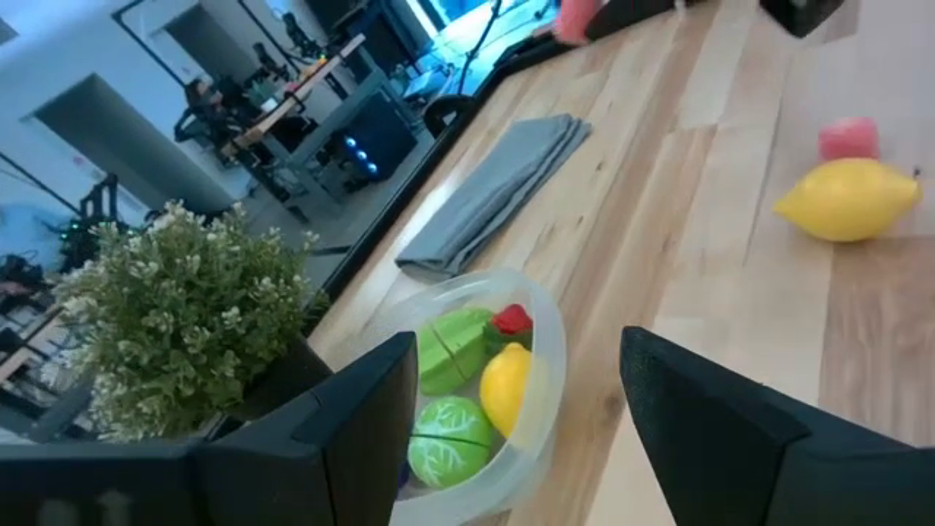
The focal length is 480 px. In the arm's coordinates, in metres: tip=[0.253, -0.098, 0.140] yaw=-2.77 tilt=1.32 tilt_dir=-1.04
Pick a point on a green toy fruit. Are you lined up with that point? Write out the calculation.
Green toy fruit: at (453, 345)
Spot straight below the gripper: below the picture
Error right in the picture ≈ -0.099 m
Error up in the picture ≈ 0.150 m
Picture right, in the arm's axes = (cos(yaw), sin(yaw)) = (cos(-2.77), sin(-2.77)) = (-0.932, -0.363)
Picture up, in the arm's axes = (-sin(yaw), cos(yaw)) = (0.363, -0.932)
Move = error right × picture right + error up × picture up = -0.099 × (-0.932, -0.363) + 0.150 × (0.363, -0.932) = (0.147, -0.104) m
Target = tip + move = (0.253, -0.098) + (0.147, -0.104) = (0.400, -0.202) m
Distance to move = √(0.147² + (-0.104)²) = 0.180 m
Lined up (within 0.02 m)? 0.180 ≥ 0.02, so no
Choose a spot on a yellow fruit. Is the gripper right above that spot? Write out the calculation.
Yellow fruit: at (852, 196)
Spot straight below the gripper: below the picture
Error right in the picture ≈ 0.139 m
Error up in the picture ≈ 0.136 m
Picture right, in the arm's axes = (cos(yaw), sin(yaw)) = (cos(-2.77), sin(-2.77)) = (-0.932, -0.363)
Picture up, in the arm's axes = (-sin(yaw), cos(yaw)) = (0.363, -0.932)
Move = error right × picture right + error up × picture up = 0.139 × (-0.932, -0.363) + 0.136 × (0.363, -0.932) = (-0.080, -0.177) m
Target = tip + move = (0.253, -0.098) + (-0.080, -0.177) = (0.173, -0.275) m
Distance to move = √((-0.080)² + (-0.177)²) = 0.194 m
Lined up (within 0.02 m)? 0.194 ≥ 0.02, so no
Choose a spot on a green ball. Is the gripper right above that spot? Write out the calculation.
Green ball: at (453, 433)
Spot straight below the gripper: below the picture
Error right in the picture ≈ -0.095 m
Error up in the picture ≈ 0.079 m
Picture right, in the arm's axes = (cos(yaw), sin(yaw)) = (cos(-2.77), sin(-2.77)) = (-0.932, -0.363)
Picture up, in the arm's axes = (-sin(yaw), cos(yaw)) = (0.363, -0.932)
Move = error right × picture right + error up × picture up = -0.095 × (-0.932, -0.363) + 0.079 × (0.363, -0.932) = (0.117, -0.039) m
Target = tip + move = (0.253, -0.098) + (0.117, -0.039) = (0.370, -0.137) m
Distance to move = √(0.117² + (-0.039)²) = 0.123 m
Lined up (within 0.02 m)? 0.123 ≥ 0.02, so no
